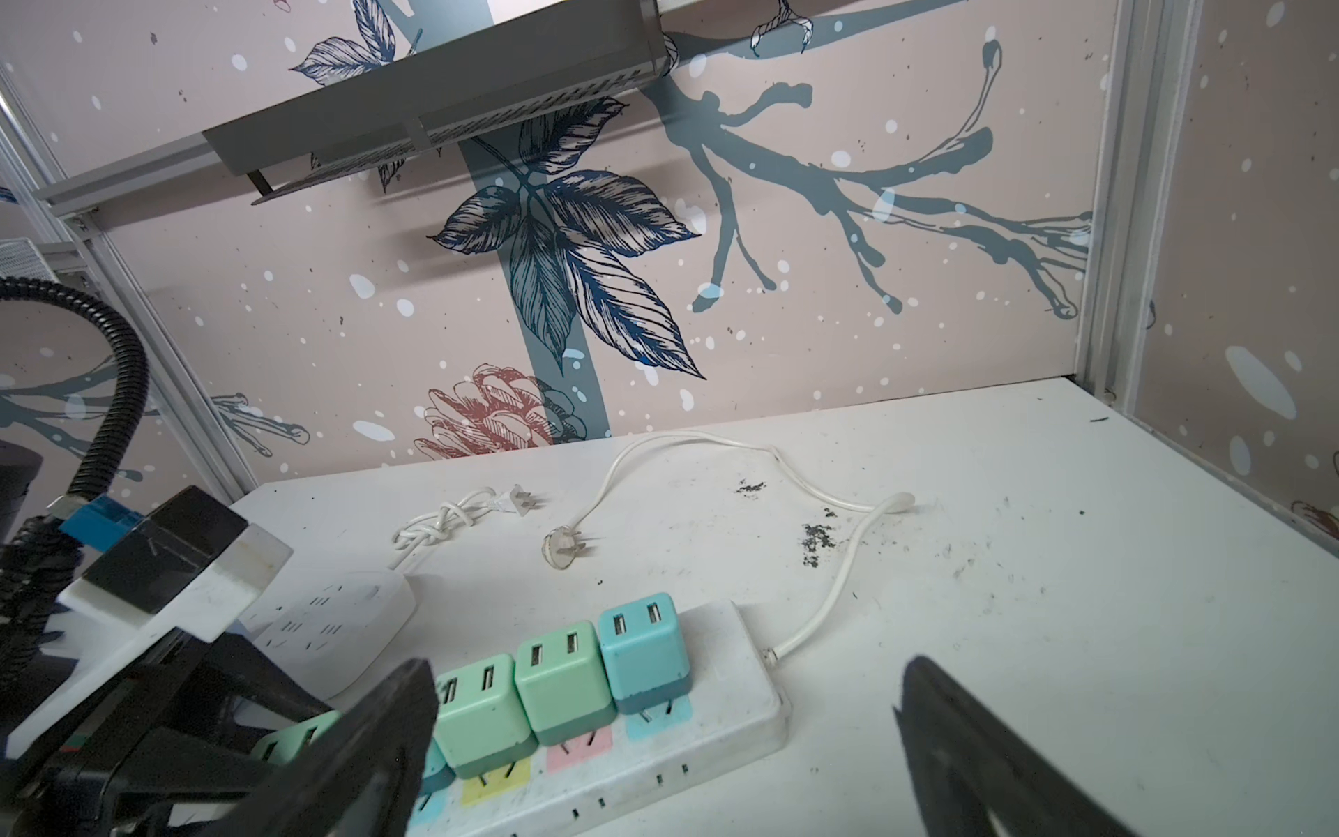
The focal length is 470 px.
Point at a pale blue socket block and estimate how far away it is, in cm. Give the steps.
Pixel: (644, 652)
Edges: (605, 664), (683, 643)
Apparent size = √((683 − 605)² + (664 − 643)²) = 81 px
Actual size ≈ 4.0 cm
Depth = focal length × actual size / apparent size = 470 × 4.0 / 81 = 23.2 cm
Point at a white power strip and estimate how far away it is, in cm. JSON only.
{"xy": [588, 780], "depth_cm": 22.1}
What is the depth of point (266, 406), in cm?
71.6
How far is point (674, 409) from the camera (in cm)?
62.4
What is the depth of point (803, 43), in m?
0.455
